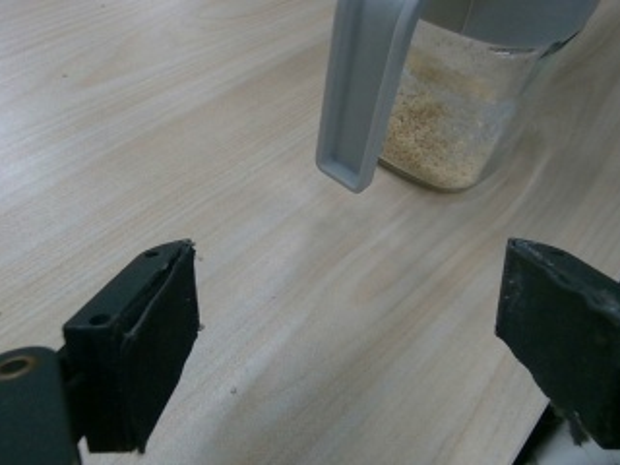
1. Distance of the lid @ (361, 88) from the lens (millimetres)? A rough figure will do. Say it as you would aloud.
One hundred twenty-three millimetres
2. is the spot at (547, 436) further away than 220 millimetres from cam
Yes or no?
No
3. distance camera the spot at (599, 309)
(Unit: millimetres) A rough figure will do. Say it as you would aloud.
Sixty-six millimetres
4. What distance separates the jar @ (448, 117) from the camera (millimetres)? A rough figure will do. Say it as you would aloud.
One hundred fifty millimetres
5. Which one's further back, the spot at (431, 363) or the spot at (607, 175)?
The spot at (607, 175)
6. dist the jar @ (448, 117) to the lid @ (361, 88) (millimetres)? A rough figure will do. Say it as you would aloud.
Forty-four millimetres
7. what is distance of the spot at (250, 250) to the camera
(Unit: millimetres) A rough figure will do. Say it as you would aloud.
One hundred fifty-eight millimetres
8. What's the length of the vector from the spot at (607, 175) to the spot at (504, 384) (millimetres)? A rough figure will do. Say it as you would aloud.
One hundred twenty-one millimetres
